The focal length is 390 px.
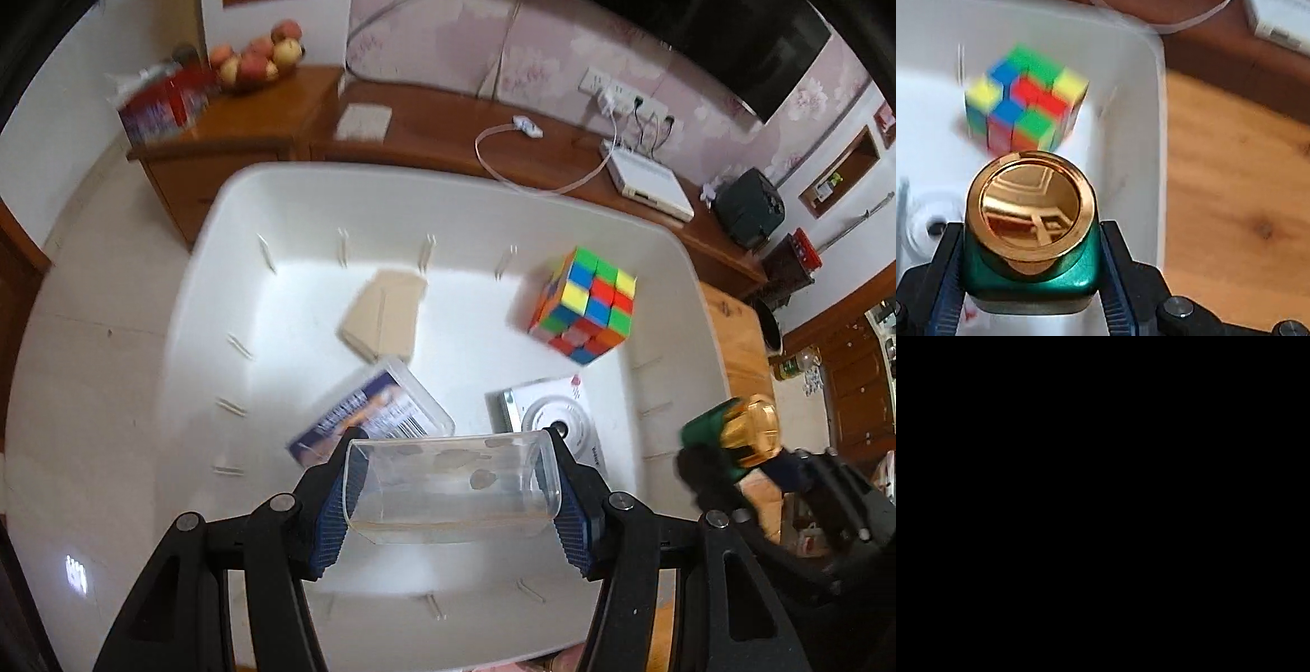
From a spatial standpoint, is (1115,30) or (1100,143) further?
(1100,143)

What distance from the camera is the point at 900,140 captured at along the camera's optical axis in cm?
24.6

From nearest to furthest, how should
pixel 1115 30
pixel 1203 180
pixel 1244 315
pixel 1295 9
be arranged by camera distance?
pixel 1115 30 < pixel 1244 315 < pixel 1203 180 < pixel 1295 9

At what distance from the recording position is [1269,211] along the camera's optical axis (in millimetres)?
305

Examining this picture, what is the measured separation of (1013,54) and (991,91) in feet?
0.105

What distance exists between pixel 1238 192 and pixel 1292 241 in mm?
66

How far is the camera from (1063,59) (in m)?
0.257

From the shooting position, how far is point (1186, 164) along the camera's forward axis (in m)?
0.303

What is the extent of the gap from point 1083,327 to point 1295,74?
907 millimetres

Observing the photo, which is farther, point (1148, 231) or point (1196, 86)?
point (1196, 86)

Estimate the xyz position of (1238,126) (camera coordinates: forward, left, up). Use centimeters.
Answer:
(33.8, -12.3, 3.5)

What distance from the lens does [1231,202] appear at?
29.9 cm

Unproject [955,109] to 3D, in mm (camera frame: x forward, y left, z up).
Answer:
(268, 106, 42)

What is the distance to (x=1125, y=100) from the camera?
0.862ft

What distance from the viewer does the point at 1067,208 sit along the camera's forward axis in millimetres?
100

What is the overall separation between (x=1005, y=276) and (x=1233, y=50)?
899 mm

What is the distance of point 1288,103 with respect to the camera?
0.998 meters

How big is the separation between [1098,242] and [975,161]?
0.556ft

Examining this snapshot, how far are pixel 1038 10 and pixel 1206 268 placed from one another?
0.206 metres

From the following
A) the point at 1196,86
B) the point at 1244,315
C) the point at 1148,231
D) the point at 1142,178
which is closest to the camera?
the point at 1148,231

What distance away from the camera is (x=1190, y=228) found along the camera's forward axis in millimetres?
279

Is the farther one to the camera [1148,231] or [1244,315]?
[1244,315]

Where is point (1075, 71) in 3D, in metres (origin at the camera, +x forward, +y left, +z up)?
(0.266, 0.018, 0.067)
